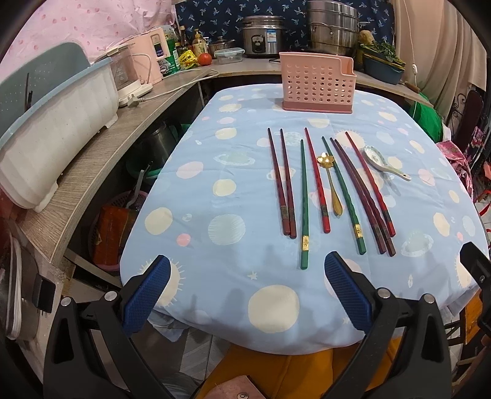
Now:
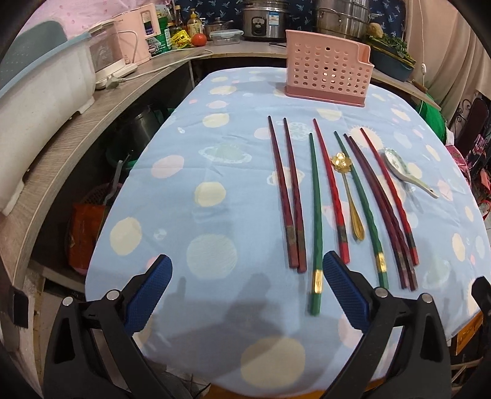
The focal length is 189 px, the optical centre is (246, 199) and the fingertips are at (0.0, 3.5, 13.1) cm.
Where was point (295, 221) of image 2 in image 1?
[287, 202]
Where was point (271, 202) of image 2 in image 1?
[270, 191]
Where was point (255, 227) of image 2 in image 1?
[258, 208]
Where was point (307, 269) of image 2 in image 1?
[297, 235]
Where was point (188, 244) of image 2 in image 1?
[209, 222]
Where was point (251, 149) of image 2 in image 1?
[254, 155]
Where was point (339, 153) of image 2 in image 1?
[323, 153]
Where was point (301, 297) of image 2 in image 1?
[293, 255]
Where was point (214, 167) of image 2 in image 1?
[226, 169]
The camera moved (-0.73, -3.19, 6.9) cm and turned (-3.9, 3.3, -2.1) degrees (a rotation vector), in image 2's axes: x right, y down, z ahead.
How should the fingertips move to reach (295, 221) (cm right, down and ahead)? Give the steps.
In image 1: (287, 202)
Lens distortion: small
With the camera's turn undone = (287, 202) rotated by (3.9, -3.3, 2.1) degrees = (276, 190)
Shift in y = 190 − 221 = -31 px
Pixels from centre = 190 − 199 = -9 px
Depth = (focal length × move down − pixels from centre × move ahead) ÷ shift = (189 × (-3.19) − (-9) × 6.9) ÷ (-31) = (-602.91 − (-62.1)) ÷ (-31) = -540.81 ÷ (-31) = 17.4 cm
Right of the camera ≈ 4.7 cm
Down from the camera ≈ 2.1 cm
Offset = (right, down, depth) − fingertips = (4.7, 2.1, 17.4) − (0.0, 3.5, 13.1) = (4.7, -1.4, 4.3) cm
Is that point where the fingertips would close? no
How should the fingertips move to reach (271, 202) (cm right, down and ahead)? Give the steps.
In image 1: (270, 191)
Lens distortion: small
With the camera's turn undone = (270, 191) rotated by (3.9, -3.3, 2.1) degrees = (260, 179)
Shift in y = 179 − 202 = -23 px
Pixels from centre = 179 − 199 = -20 px
Depth = (focal length × move down − pixels from centre × move ahead) ÷ shift = (189 × (-3.19) − (-20) × 6.9) ÷ (-23) = (-602.91 − (-138)) ÷ (-23) = -464.91 ÷ (-23) = 20.2 cm
Right of the camera = (x − centre x) × depth ÷ focal length = (271 − 246) × 20.2 ÷ 189 = 2.7 cm
Down from the camera = (y − centre y) × depth ÷ focal length = (202 − 199) × 20.2 ÷ 189 = 0.3 cm
Offset = (right, down, depth) − fingertips = (2.7, 0.3, 20.2) − (0.0, 3.5, 13.1) = (2.7, -3.2, 7.1) cm
Is that point where the fingertips would close? no
